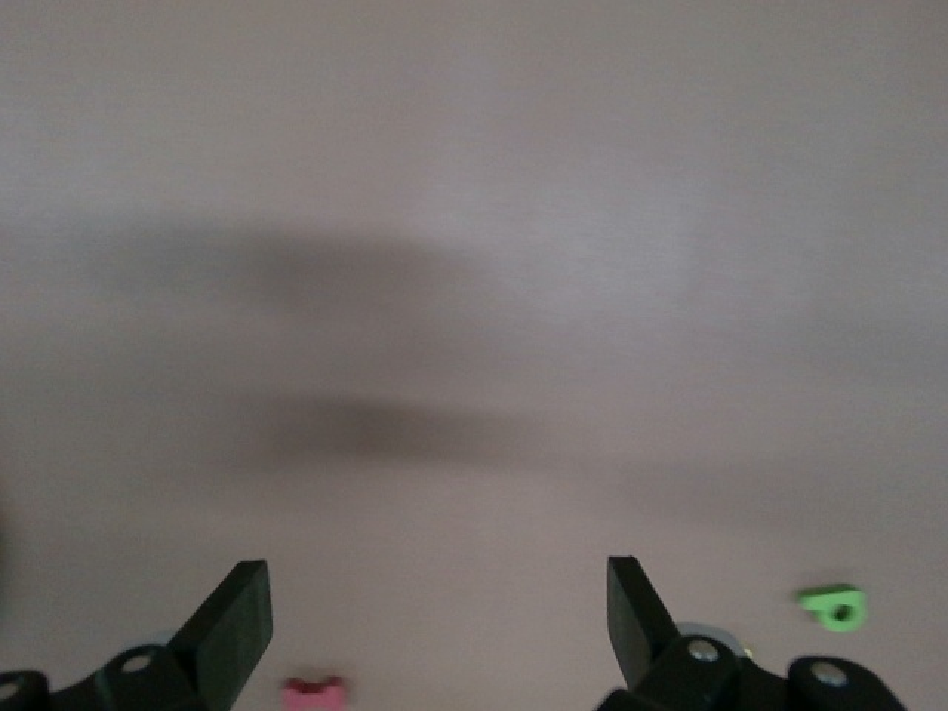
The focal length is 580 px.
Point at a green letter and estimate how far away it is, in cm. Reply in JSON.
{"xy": [836, 605], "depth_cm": 31.4}
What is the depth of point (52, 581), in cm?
30.2
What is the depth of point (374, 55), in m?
0.264
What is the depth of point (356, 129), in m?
0.269
